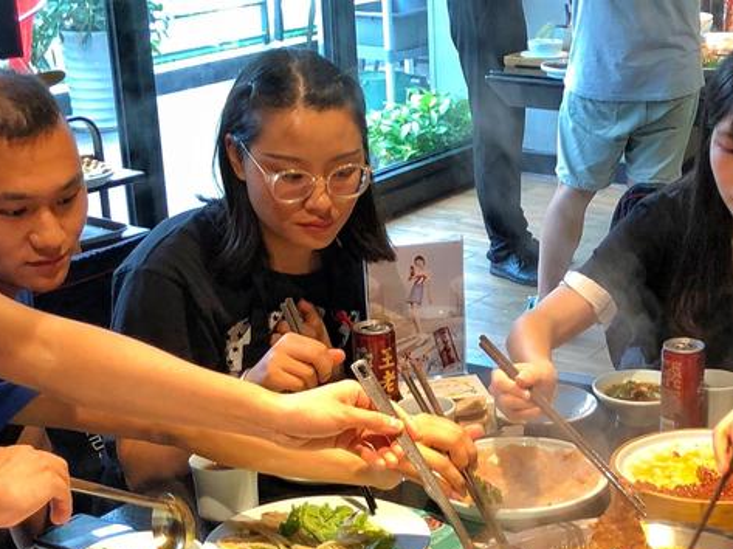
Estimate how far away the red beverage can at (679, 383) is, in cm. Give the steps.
Edge pixels: (682, 337), (681, 428)
Real size ≈ 17.5 cm
Size in the image = √((682 - 681)² + (428 - 337)²) = 91 px
Focal length ≈ 1100 px
Depth = focal length × real size / size in the image = 1100 × 17.5 / 91 = 211.5 cm
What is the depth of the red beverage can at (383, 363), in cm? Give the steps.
Edge pixels: (384, 321), (390, 399)
Real size ≈ 14.5 cm
Size in the image = √((390 - 384)² + (399 - 321)²) = 78 px
Depth = focal length × real size / size in the image = 1100 × 14.5 / 78 = 204.5 cm
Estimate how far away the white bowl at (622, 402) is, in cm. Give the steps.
Edge pixels: (592, 391), (660, 391)
Real size ≈ 14.0 cm
Size in the image = 660 - 592 = 68 px
Depth = focal length × real size / size in the image = 1100 × 14.0 / 68 = 226.5 cm
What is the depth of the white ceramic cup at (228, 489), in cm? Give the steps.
Edge pixels: (193, 487), (258, 487)
Real size ≈ 11.1 cm
Size in the image = 258 - 193 = 65 px
Depth = focal length × real size / size in the image = 1100 × 11.1 / 65 = 187.8 cm
